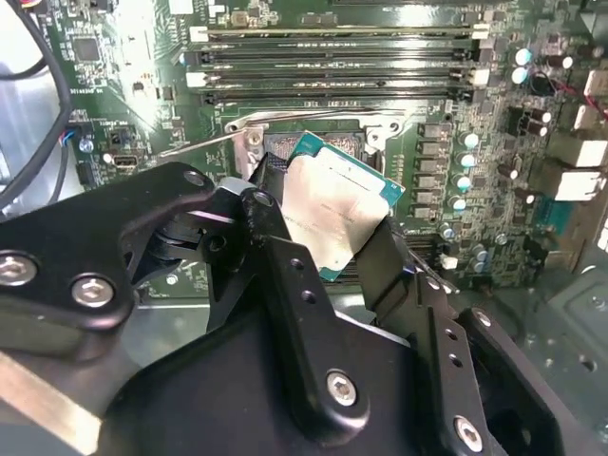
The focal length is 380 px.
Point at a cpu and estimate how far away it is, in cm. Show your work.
Pixel: (338, 213)
Edges: (283, 184), (369, 236)
Apparent size = sqrt((369 - 283)^2 + (236 - 184)^2) = 100 px
Real size: about 4.0 cm
Distance from the camera = focal length * real size / apparent size = 380 * 4.0 / 100 = 15.2 cm
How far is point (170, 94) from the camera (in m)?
0.212
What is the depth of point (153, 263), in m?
0.100
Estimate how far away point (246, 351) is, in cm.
7.0
